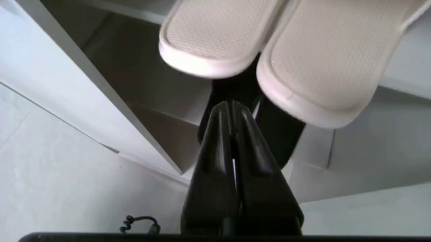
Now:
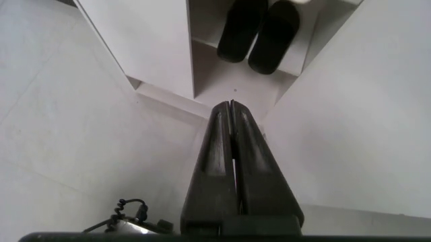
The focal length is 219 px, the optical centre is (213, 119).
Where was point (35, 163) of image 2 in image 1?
out of view
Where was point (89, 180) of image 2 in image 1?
out of view
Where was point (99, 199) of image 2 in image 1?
out of view
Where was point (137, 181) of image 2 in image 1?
out of view
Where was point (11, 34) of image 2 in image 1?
out of view
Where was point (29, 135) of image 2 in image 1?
out of view
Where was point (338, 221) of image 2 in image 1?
out of view
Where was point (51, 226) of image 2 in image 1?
out of view
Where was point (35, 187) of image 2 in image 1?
out of view
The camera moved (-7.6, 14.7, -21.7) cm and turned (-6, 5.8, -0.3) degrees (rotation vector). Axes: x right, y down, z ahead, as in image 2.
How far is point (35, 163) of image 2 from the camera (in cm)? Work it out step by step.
Match in image 1: out of view, so can't triangulate
Depth by eye ≈ 89.1 cm
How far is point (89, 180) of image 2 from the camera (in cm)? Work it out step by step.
Match in image 1: out of view, so can't triangulate
Depth by eye ≈ 87.6 cm
